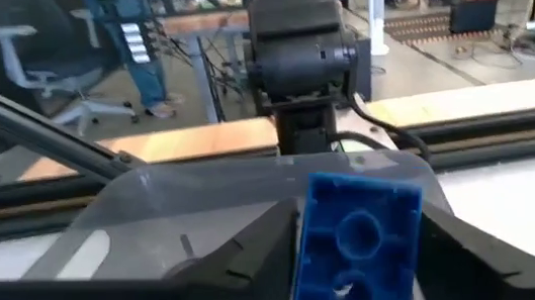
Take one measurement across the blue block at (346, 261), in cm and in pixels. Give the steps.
True size ≈ 3.0 cm
Opposite edges: (301, 256), (415, 269)
Size in the image = sqrt((415 - 301)^2 + (269 - 256)^2) = 115 px
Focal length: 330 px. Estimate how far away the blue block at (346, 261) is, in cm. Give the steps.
Distance = focal length * true size / size in the image = 330 * 3.0 / 115 = 8.6 cm
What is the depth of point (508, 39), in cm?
297.2
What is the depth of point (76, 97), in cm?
233.7
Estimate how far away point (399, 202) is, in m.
0.091
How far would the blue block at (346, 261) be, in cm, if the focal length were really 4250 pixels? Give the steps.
Distance = focal length * true size / size in the image = 4250 * 3.0 / 115 = 110.9 cm
